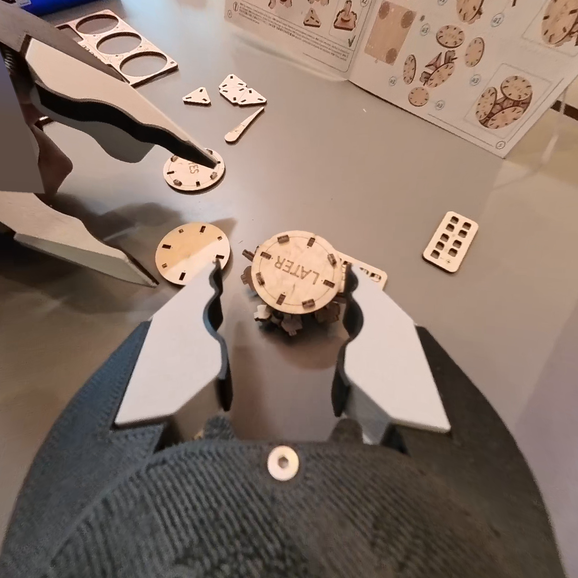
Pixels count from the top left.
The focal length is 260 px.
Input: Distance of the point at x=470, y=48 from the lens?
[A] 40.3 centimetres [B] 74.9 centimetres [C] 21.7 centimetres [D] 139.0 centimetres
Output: C
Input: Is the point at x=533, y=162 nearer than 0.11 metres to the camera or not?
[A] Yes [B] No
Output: B
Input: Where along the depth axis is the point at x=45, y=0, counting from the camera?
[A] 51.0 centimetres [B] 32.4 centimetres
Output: B
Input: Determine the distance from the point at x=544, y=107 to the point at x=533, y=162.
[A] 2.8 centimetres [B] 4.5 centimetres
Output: B
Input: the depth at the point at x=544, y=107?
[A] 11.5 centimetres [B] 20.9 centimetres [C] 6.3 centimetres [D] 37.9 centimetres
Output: B
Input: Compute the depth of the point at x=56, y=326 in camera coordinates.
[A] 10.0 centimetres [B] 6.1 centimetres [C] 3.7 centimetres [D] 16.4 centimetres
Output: D
